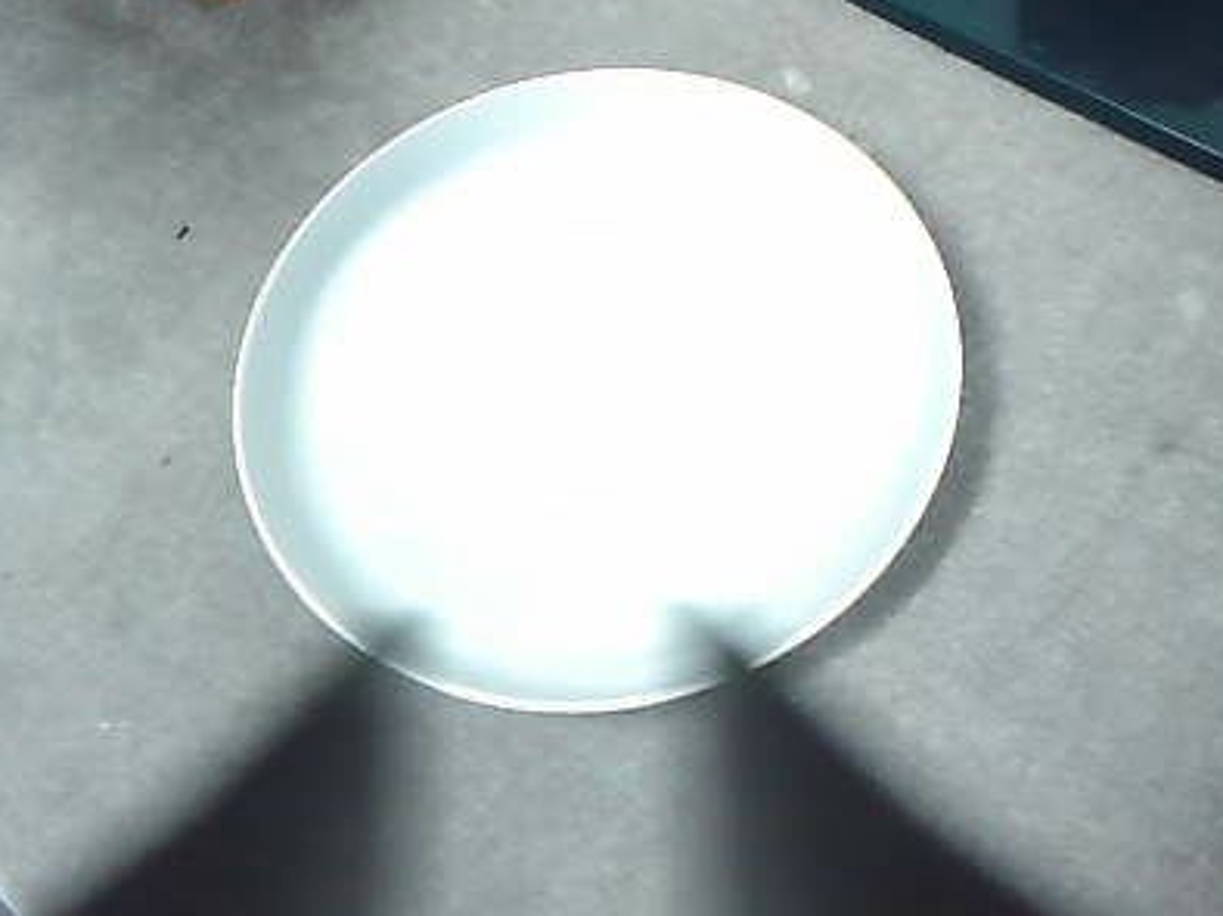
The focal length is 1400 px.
For the white plate, is its width over 30 centimetres? (yes/no)
no
The white plate — depth (centimeters)?
37.2
